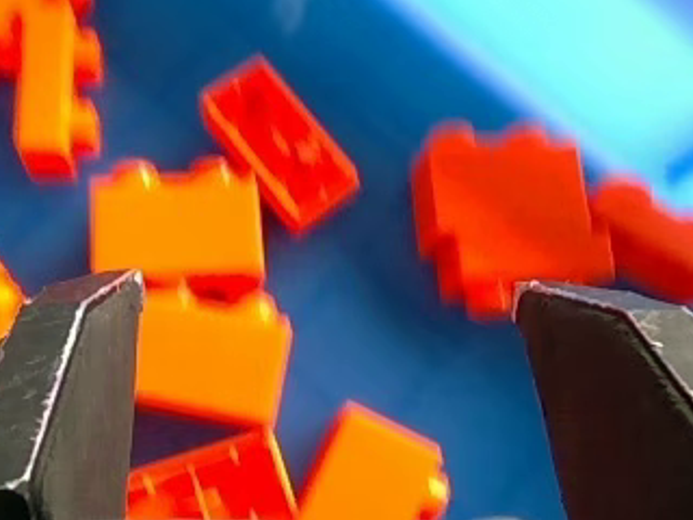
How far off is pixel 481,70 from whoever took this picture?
Roughly 191 mm
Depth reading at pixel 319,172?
Roughly 174 mm
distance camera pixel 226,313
Roughly 159 mm
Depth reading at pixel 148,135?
Roughly 180 mm
